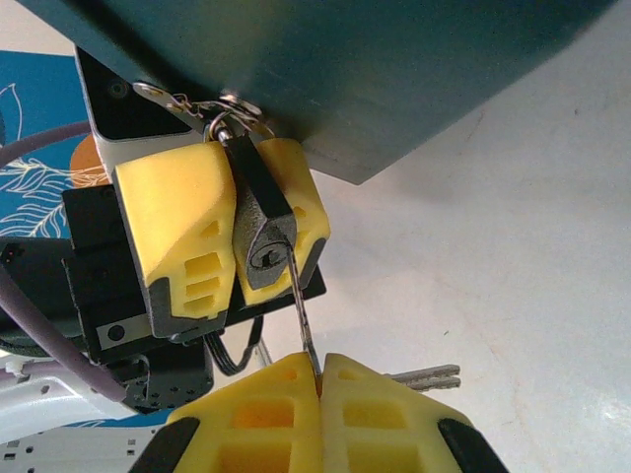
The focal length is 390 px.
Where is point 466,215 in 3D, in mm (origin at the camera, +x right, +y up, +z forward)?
(69, 9, 171)

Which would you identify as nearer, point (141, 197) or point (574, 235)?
point (141, 197)

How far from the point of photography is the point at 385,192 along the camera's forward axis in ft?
0.793

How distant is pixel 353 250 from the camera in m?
0.297

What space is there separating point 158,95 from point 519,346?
148 millimetres

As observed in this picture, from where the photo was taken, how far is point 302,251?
0.383ft

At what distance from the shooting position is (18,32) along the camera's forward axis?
0.597 m

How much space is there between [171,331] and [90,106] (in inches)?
3.70

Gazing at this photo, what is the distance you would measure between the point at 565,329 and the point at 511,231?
39 millimetres

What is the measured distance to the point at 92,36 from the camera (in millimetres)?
72

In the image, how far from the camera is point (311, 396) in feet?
0.232

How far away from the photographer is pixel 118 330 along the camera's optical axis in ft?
0.484

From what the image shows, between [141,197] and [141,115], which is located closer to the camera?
[141,197]

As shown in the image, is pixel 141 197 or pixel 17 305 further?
pixel 17 305

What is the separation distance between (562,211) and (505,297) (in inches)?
1.62

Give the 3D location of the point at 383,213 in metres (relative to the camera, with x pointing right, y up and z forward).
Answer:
(0.045, 0.014, 0.247)

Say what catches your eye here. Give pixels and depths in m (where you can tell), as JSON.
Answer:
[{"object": "padlock", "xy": [260, 232], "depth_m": 0.087}, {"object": "dark blue night-sky tin", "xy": [344, 69]}, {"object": "thin silvery key", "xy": [301, 305]}]

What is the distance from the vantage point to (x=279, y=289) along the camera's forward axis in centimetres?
12.8
